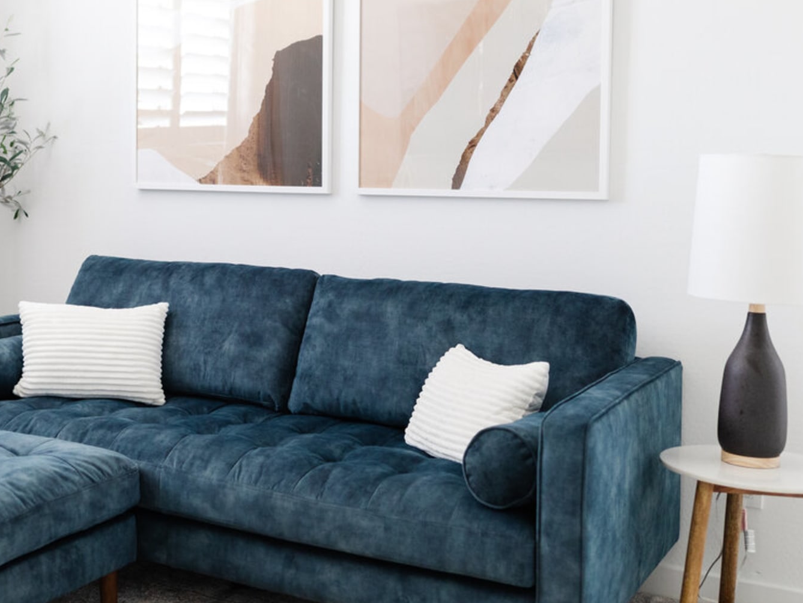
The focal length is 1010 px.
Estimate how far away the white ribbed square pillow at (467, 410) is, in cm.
253.3
